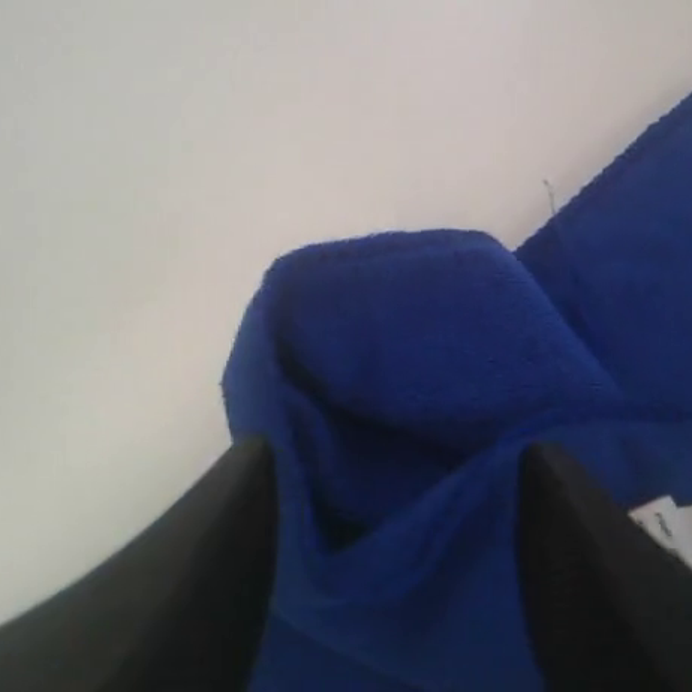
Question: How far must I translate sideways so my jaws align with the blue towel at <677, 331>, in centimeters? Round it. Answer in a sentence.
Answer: To line the gripper up with the blue towel at <677, 331>, it needs to move 9 cm to the right.

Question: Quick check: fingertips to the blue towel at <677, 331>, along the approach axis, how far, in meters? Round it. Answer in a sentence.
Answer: Counting only the direction the gripper points, the blue towel at <677, 331> is ahead of the jaw tips by 0.10 m.

